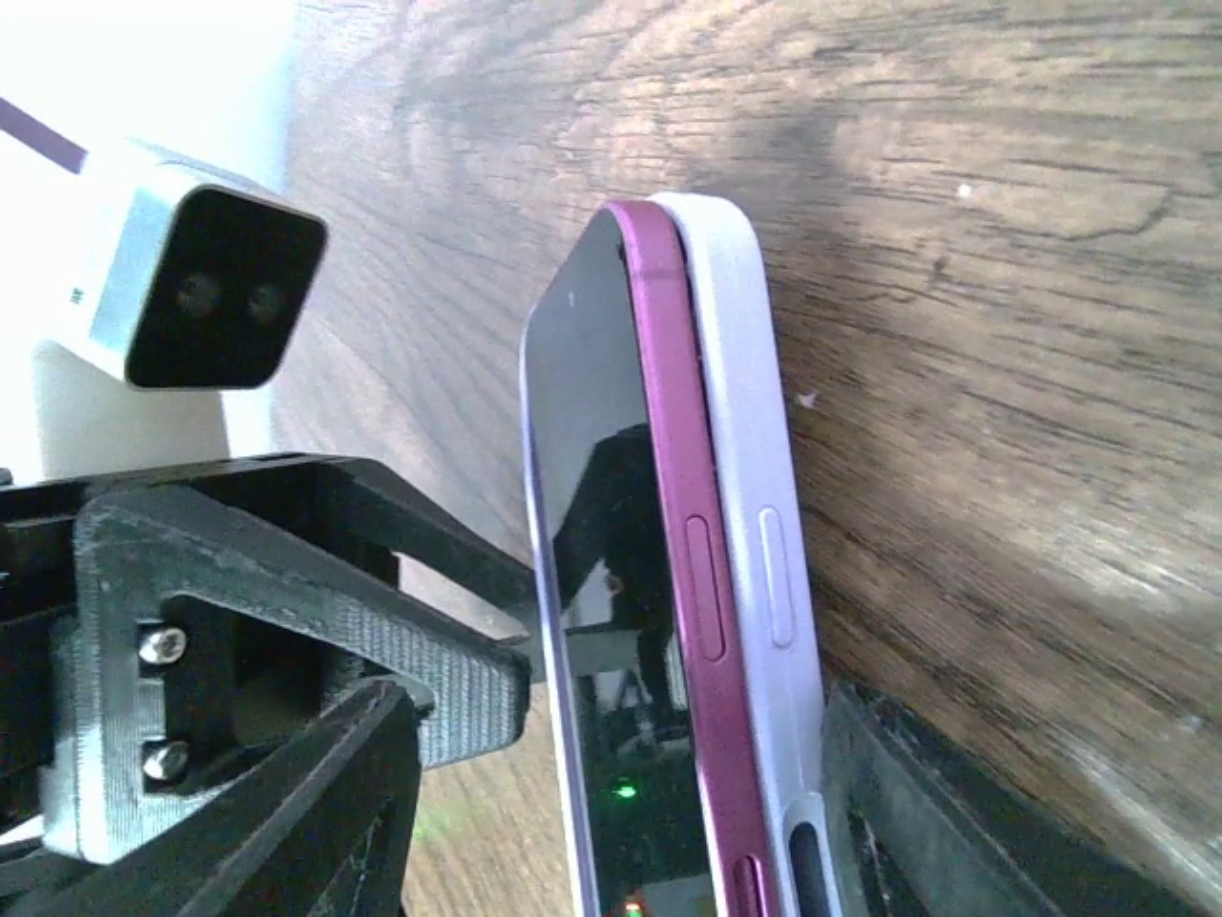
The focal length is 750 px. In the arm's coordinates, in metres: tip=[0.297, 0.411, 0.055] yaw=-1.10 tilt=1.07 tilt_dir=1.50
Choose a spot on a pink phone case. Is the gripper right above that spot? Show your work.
Pink phone case: at (707, 619)
Going straight down, the gripper lands at: (675, 716)
Offset right in the image ≈ 0.006 m
Offset up in the image ≈ 0.014 m
Image right, in the arm's axes = (cos(yaw), sin(yaw)) = (cos(-1.10), sin(-1.10)) = (0.454, -0.891)
Image up, in the arm's axes = (-sin(yaw), cos(yaw)) = (0.891, 0.454)
Move = offset right × image right + offset up × image up = 0.006 × (0.454, -0.891) + 0.014 × (0.891, 0.454) = (0.015, 0.001) m
Goal = tip + move = (0.297, 0.411) + (0.015, 0.001) = (0.312, 0.412) m
Length of the move = √(0.015² + 0.001²) = 0.015 m
Lined up (within 0.02 m)? 0.015 < 0.02, so yes
